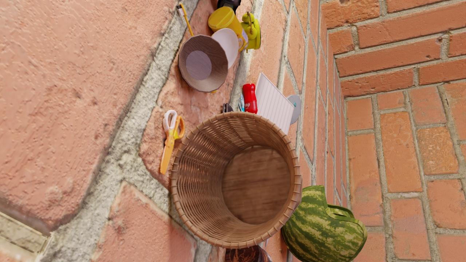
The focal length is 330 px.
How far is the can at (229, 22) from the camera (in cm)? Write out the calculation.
Opposite edges: (215, 10), (240, 51)
Physical span across the line of sight ≈ 12.0 cm
Span in the image = √((240 − 215)² + (51 − 10)²) = 48 px
Distance from the camera = focal length × physical span ÷ span in the image = 330 × 12.0 ÷ 48 = 82.5 cm
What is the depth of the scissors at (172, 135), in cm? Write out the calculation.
Opposite edges: (168, 110), (164, 174)
Physical span across the line of sight ≈ 11.4 cm
Span in the image = √((168 − 164)² + (174 − 110)²) = 64 px
Distance from the camera = focal length × physical span ÷ span in the image = 330 × 11.4 ÷ 64 = 58.8 cm
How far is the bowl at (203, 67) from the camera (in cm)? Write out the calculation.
Opposite edges: (202, 34), (202, 92)
Physical span across the line of sight ≈ 11.8 cm
Span in the image = 92 − 34 = 58 px
Distance from the camera = focal length × physical span ÷ span in the image = 330 × 11.8 ÷ 58 = 67.1 cm
